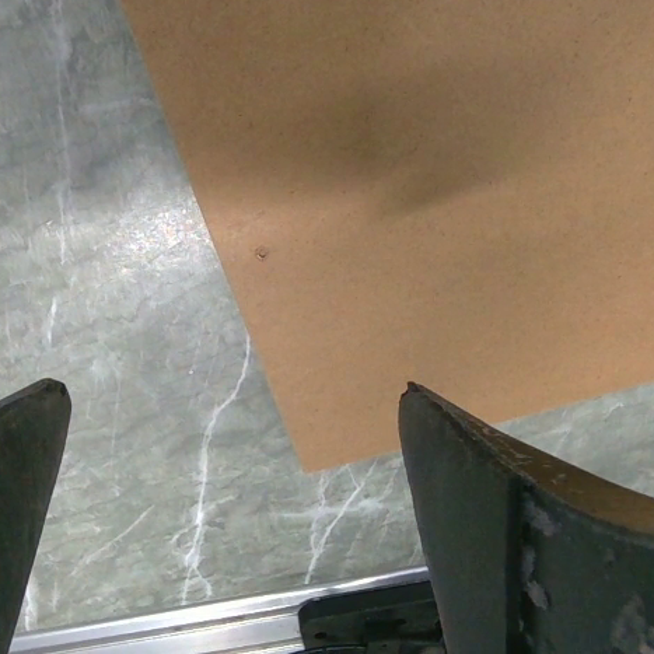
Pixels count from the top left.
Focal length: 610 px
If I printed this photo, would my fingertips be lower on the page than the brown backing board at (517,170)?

yes

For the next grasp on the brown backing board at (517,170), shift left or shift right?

right

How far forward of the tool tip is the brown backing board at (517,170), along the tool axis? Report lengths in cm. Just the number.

7.7

